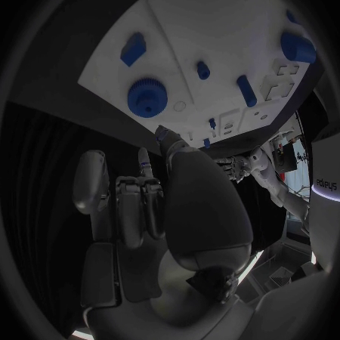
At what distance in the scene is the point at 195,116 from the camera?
0.673 feet

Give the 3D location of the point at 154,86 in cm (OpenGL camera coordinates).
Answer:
(-2.0, 8.7, -11.5)

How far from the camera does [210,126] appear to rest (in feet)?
0.828

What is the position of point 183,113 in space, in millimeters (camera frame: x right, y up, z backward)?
(29, 92, -194)

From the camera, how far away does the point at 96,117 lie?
5.97 inches

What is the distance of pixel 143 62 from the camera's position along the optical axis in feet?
0.301

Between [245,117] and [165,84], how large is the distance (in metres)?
0.226

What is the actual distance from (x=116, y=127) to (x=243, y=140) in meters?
0.515

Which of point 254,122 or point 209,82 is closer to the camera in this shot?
point 209,82

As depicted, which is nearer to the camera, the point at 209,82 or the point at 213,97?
the point at 209,82

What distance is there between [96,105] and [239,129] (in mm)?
377

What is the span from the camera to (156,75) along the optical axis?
0.111 meters

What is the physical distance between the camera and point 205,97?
0.469 feet

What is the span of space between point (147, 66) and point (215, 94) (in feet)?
0.356

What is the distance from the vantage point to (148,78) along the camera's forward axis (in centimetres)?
11.1

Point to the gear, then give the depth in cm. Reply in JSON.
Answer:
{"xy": [147, 96], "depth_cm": 12.1}

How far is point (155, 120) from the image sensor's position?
0.641 feet

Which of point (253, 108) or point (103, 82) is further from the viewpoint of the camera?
point (253, 108)
